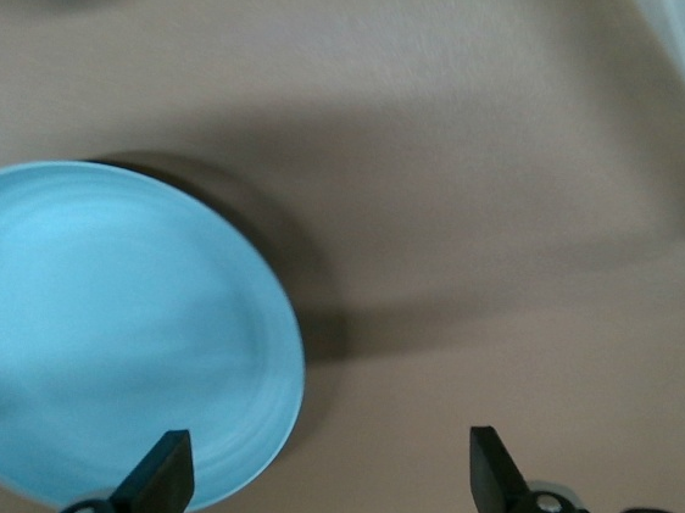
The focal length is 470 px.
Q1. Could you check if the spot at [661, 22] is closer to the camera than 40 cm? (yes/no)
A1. Yes

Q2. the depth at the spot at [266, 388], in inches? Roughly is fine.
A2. 10 in

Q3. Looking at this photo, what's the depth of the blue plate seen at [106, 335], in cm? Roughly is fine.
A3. 26 cm

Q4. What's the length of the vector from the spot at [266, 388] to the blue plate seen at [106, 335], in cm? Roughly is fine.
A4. 9 cm

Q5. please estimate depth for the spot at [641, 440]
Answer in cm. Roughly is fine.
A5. 27 cm

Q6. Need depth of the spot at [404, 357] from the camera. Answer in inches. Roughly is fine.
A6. 10 in

